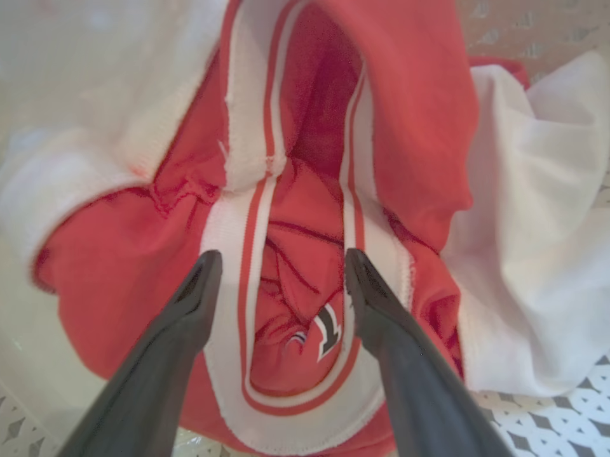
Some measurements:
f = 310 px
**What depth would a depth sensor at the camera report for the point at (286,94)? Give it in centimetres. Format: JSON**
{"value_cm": 10.5}

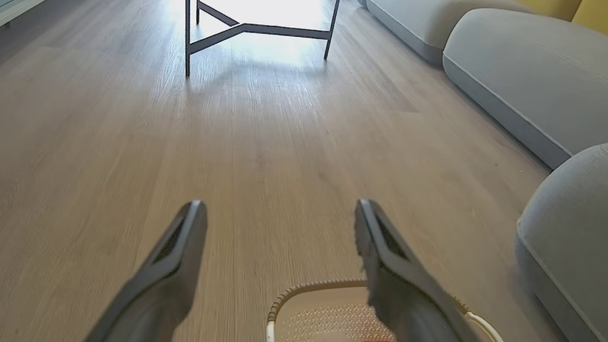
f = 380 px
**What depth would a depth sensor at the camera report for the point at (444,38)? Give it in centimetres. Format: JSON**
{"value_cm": 186.5}

